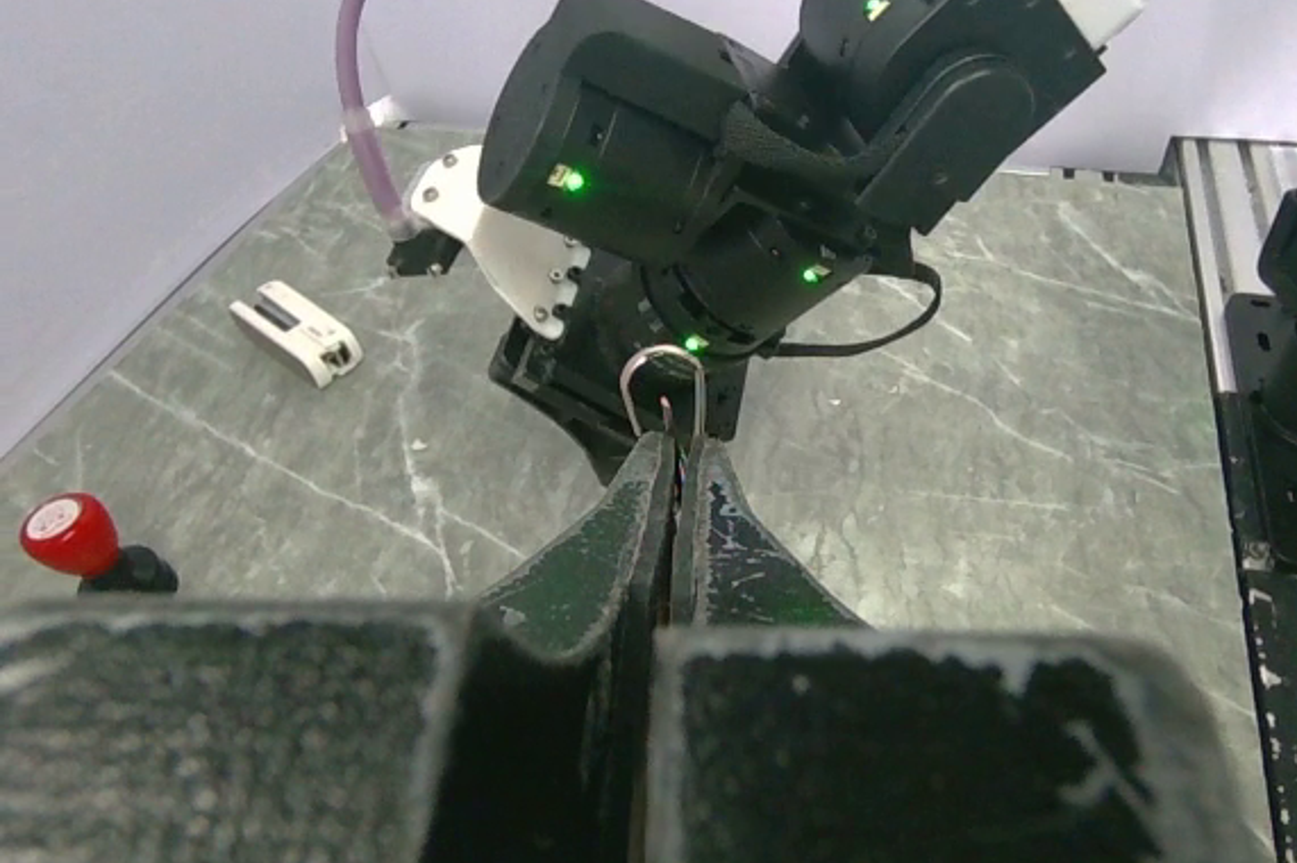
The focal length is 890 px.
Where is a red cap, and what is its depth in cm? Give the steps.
Pixel: (69, 534)
Opposite edges: (70, 493), (70, 573)
Size in the image = 573 - 493 = 80 px
Actual size ≈ 3.8 cm
Distance from the camera = focal length · actual size / size in the image = 890 · 3.8 / 80 = 42.3 cm
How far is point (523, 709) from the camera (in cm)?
4.4
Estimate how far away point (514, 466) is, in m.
0.52
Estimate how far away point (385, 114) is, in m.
0.86
